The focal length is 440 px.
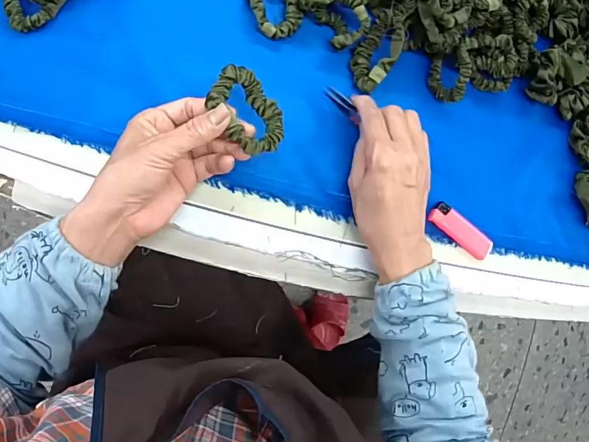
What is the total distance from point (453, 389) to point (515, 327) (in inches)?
50.97

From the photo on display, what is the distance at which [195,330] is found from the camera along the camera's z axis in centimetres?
51.0

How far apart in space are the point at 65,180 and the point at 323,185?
0.224 metres

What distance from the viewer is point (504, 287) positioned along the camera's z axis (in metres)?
0.442

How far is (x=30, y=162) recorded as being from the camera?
12.87 inches

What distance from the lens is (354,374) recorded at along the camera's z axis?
626 millimetres

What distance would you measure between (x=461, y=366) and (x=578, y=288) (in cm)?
25.2

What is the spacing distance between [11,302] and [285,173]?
252mm

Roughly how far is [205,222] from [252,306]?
271 millimetres

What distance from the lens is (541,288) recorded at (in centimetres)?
45.9

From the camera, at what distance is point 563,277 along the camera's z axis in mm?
468

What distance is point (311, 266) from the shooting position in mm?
384

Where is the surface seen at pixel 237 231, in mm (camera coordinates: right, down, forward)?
(-47, 9, 368)

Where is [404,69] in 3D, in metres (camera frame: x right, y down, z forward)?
(0.119, -0.151, 0.430)

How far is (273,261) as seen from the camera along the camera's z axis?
37.7 centimetres

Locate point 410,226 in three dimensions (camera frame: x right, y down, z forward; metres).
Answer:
(0.095, 0.007, 0.357)

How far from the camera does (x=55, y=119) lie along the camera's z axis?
33.7 centimetres
